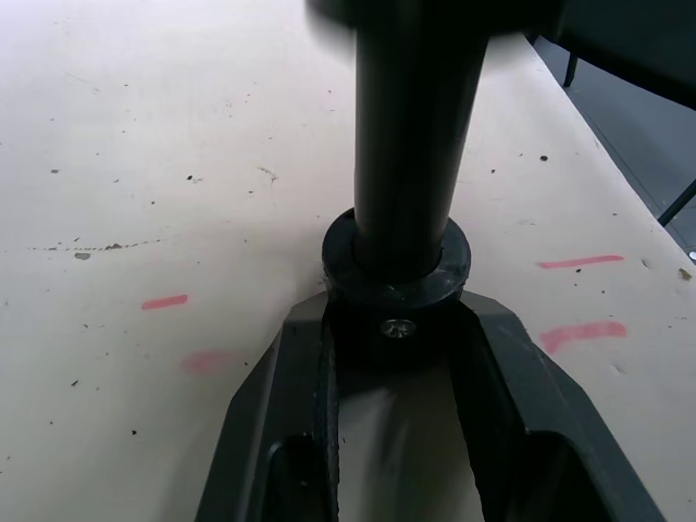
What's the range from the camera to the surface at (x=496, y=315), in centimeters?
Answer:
7.7 cm.
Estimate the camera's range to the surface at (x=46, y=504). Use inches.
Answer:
3.0 in.
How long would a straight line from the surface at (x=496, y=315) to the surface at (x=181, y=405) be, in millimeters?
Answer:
66 mm.
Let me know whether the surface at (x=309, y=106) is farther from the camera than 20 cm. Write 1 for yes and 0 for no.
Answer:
0
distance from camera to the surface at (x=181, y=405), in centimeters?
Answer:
8.8 cm.
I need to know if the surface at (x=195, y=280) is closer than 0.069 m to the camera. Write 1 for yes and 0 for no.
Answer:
0
